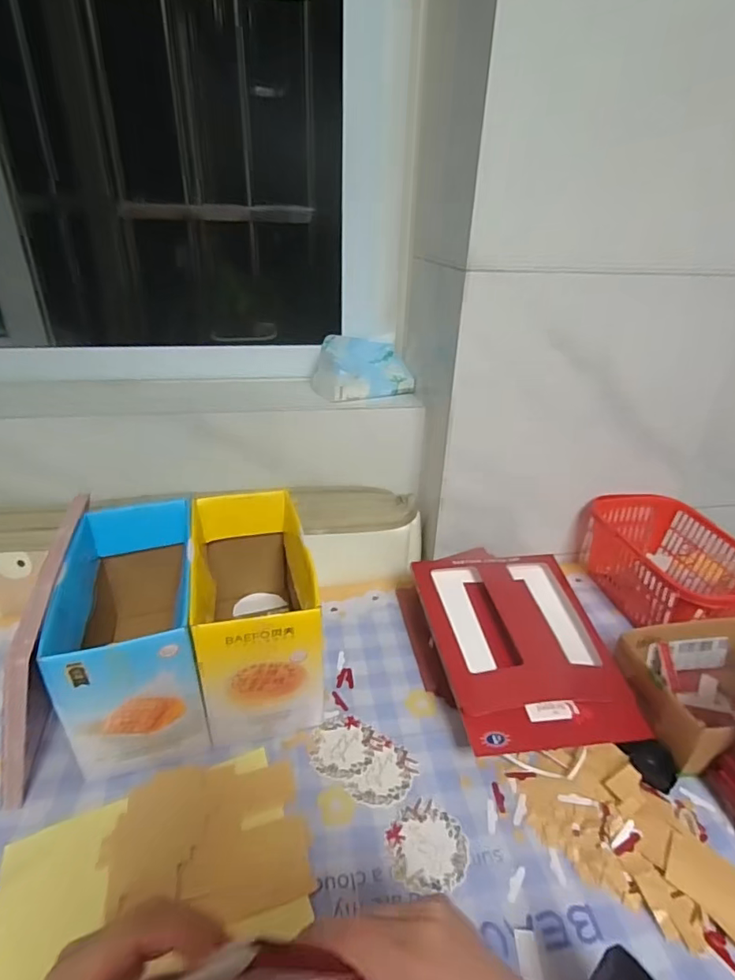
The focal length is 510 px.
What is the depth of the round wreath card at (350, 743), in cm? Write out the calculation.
Opposite edges: (310, 744), (383, 744)
Actual size ≈ 7.2 cm
Apparent size = 383 - 310 = 73 px
Depth = focal length * actual size / apparent size = 510 * 7.2 / 73 = 50.3 cm
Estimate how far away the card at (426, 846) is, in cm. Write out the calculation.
Opposite edges: (420, 797), (419, 895)
Actual size ≈ 8.2 cm
Apparent size = sqrt((420 - 419)^2 + (895 - 797)^2) = 98 px
Depth = focal length * actual size / apparent size = 510 * 8.2 / 98 = 42.7 cm
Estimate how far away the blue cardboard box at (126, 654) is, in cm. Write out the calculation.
Opposite edges: (106, 508), (128, 772)
Actual size ≈ 27.3 cm
Apparent size = sqrt((128 - 106)^2 + (772 - 508)^2) = 265 px
Depth = focal length * actual size / apparent size = 510 * 27.3 / 265 = 52.5 cm
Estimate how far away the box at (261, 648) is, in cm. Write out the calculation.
Opposite edges: (239, 493), (266, 741)
Actual size ≈ 27.1 cm
Apparent size = sqrt((266 - 239)^2 + (741 - 493)^2) = 249 px
Depth = focal length * actual size / apparent size = 510 * 27.1 / 249 = 55.5 cm
